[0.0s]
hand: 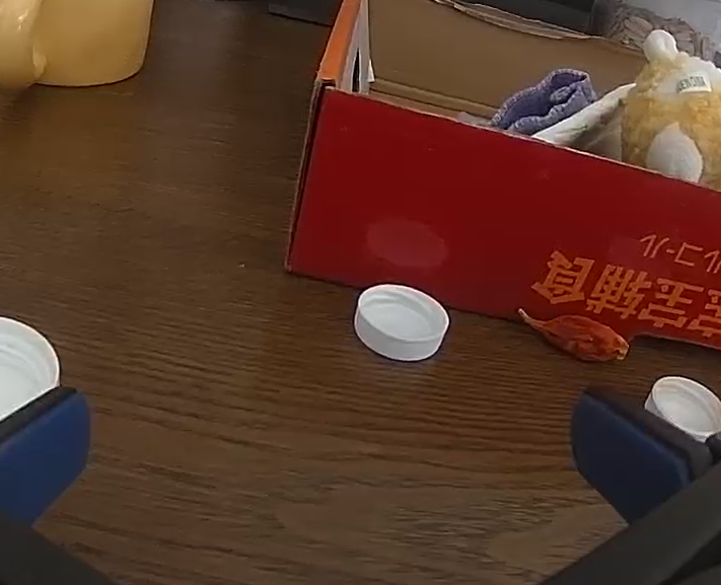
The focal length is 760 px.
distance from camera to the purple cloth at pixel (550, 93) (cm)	29.5
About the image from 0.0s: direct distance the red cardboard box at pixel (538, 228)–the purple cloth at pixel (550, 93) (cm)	8.0
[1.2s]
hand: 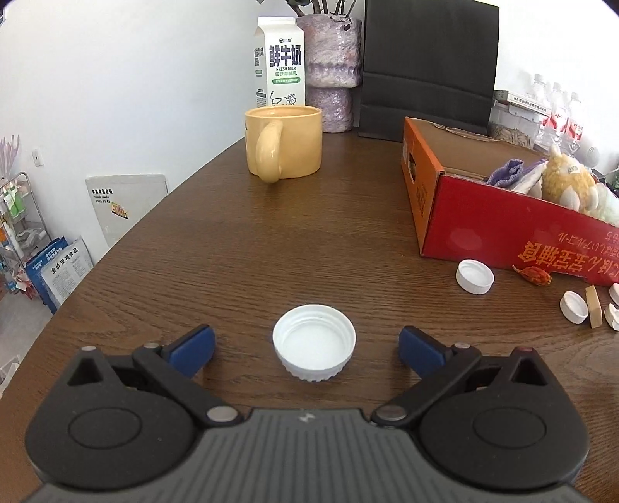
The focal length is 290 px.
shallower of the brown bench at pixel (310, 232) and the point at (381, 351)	point at (381, 351)
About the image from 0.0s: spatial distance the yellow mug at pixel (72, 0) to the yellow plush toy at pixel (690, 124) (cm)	28.4
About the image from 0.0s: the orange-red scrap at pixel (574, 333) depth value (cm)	25.8
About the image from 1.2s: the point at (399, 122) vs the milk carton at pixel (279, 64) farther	point at (399, 122)
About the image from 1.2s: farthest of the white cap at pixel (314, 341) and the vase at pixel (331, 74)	vase
